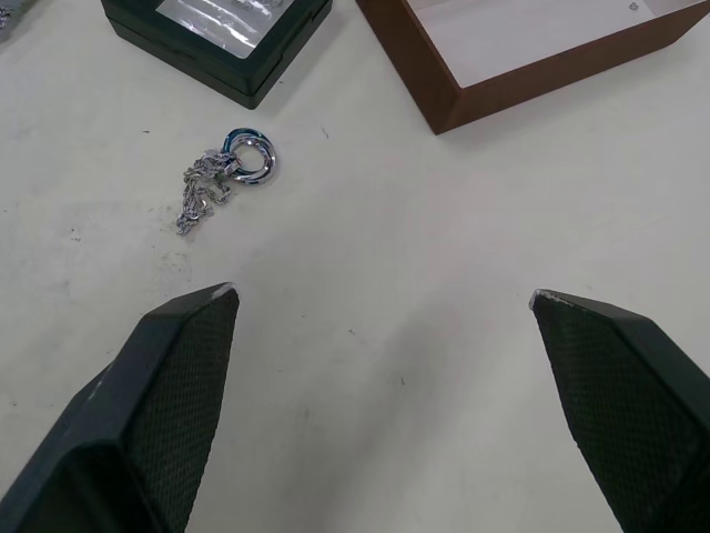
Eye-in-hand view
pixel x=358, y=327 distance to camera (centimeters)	16
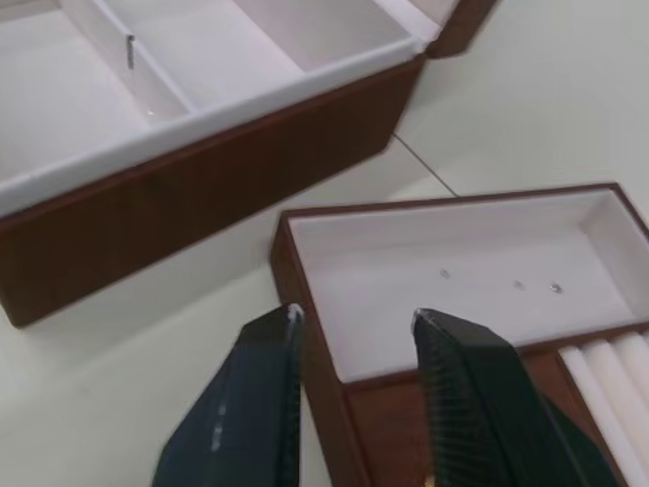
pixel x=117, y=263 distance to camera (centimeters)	18
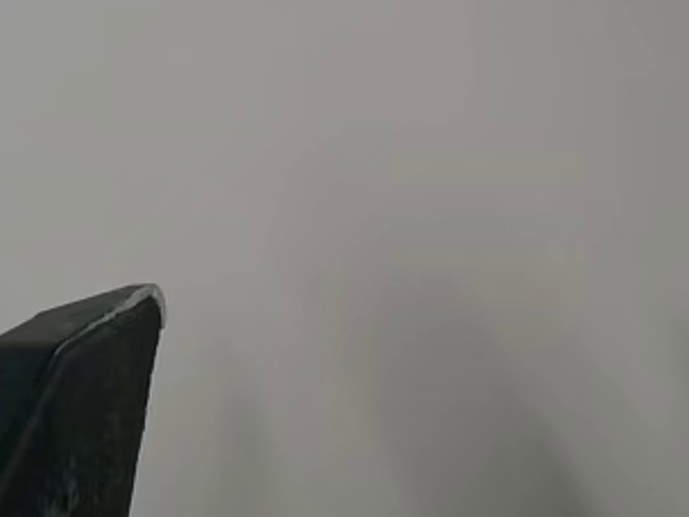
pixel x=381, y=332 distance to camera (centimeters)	15
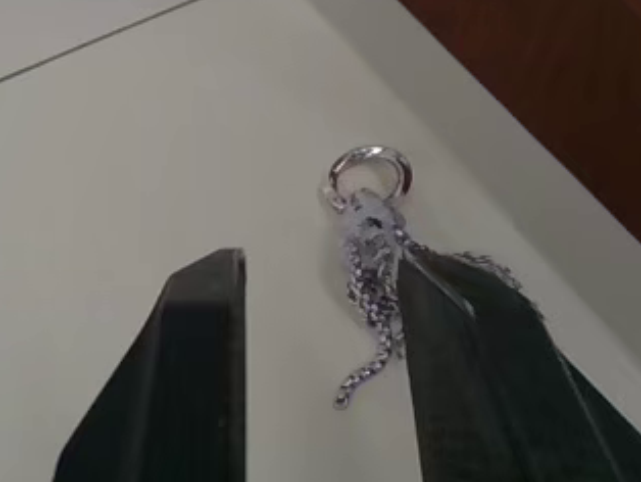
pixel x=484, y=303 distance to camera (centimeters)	8
